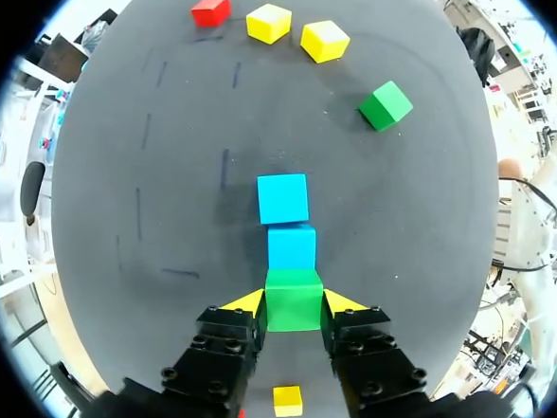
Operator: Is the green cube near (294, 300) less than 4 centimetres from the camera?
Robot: No
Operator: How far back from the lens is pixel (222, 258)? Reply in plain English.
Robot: 15.2 centimetres, roughly.
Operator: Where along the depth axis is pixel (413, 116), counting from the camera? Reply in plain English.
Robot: It's 15.3 centimetres away.
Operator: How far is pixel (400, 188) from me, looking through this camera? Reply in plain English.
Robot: That's 15.5 centimetres.
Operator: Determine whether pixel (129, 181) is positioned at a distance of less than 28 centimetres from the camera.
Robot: Yes
